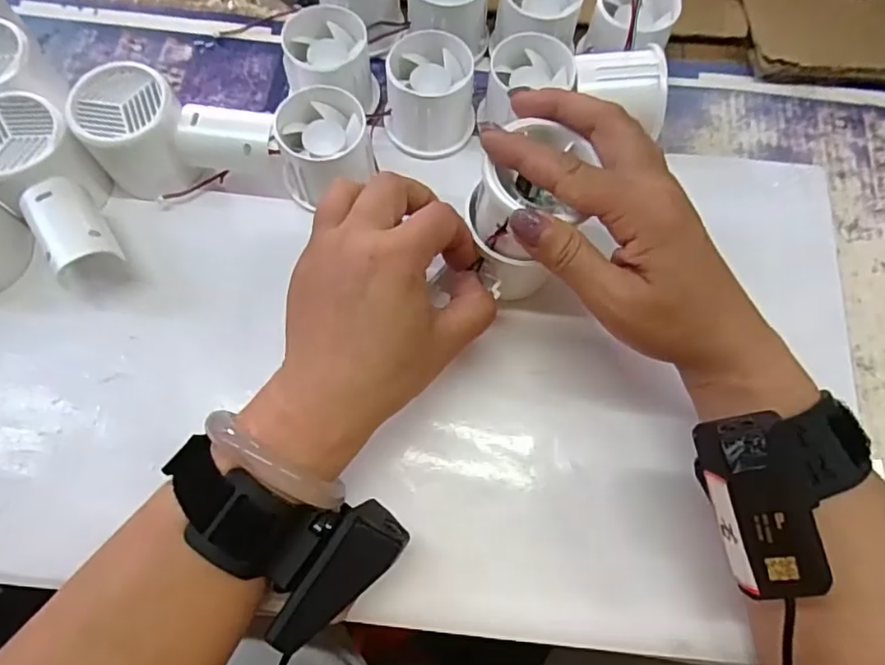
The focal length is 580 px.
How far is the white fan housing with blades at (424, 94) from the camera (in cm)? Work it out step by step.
Endpoints: (429, 29), (429, 159)
Physical size ≈ 8.0 cm
Size in pixels = 159 - 29 = 130 px
Depth = focal length · physical size / size in pixels = 580 · 8.0 / 130 = 35.7 cm
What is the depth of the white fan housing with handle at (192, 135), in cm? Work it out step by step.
Endpoints: (68, 125), (273, 118)
Physical size ≈ 12.1 cm
Size in pixels = √((273 - 68)² + (125 - 118)²) = 205 px
Depth = focal length · physical size / size in pixels = 580 · 12.1 / 205 = 34.2 cm
